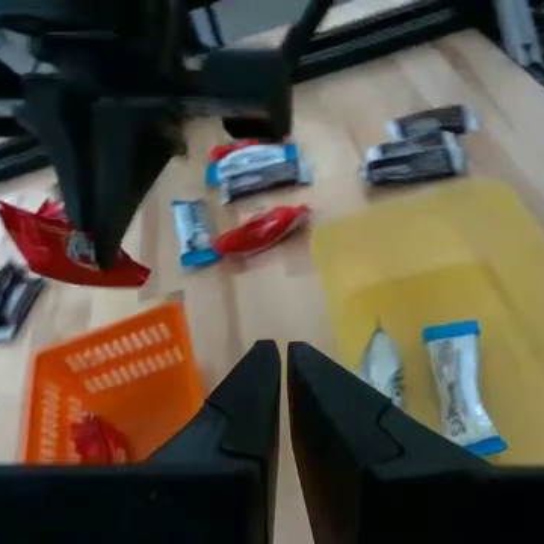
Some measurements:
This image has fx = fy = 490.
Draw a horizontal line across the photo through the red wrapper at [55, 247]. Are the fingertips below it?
Yes.

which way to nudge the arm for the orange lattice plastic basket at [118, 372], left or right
Looks like left.

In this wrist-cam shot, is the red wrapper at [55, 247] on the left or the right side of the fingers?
Left, I think.

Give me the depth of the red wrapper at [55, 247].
It's roughly 221 mm from the lens.

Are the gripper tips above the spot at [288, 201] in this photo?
No.

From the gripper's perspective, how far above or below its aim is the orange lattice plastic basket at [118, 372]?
A correction of 131 mm down.

